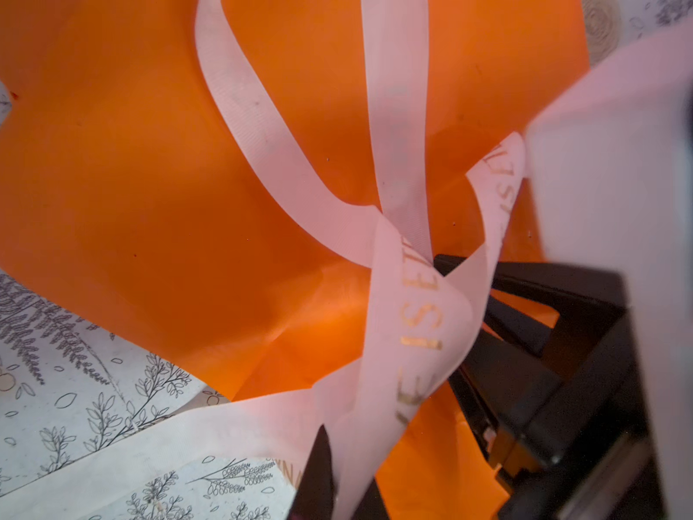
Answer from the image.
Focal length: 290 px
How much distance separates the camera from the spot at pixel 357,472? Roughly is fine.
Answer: 0.07 m.
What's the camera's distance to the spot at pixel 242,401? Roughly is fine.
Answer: 0.14 m.
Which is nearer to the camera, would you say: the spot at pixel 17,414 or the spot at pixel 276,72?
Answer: The spot at pixel 276,72.
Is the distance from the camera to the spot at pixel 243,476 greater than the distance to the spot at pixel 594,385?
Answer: Yes.
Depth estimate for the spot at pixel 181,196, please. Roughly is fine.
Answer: 0.11 m.
